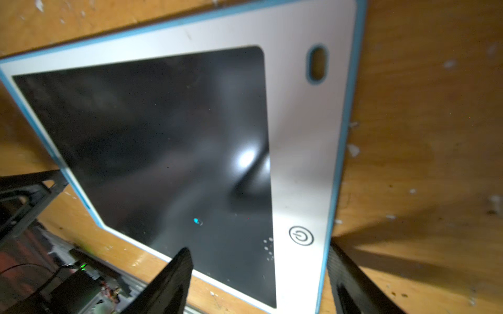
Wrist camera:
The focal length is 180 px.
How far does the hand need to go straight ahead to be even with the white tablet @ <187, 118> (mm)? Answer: 23 millimetres
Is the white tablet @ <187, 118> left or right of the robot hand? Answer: left
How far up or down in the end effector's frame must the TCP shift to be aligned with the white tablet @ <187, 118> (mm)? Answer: up 65 millimetres
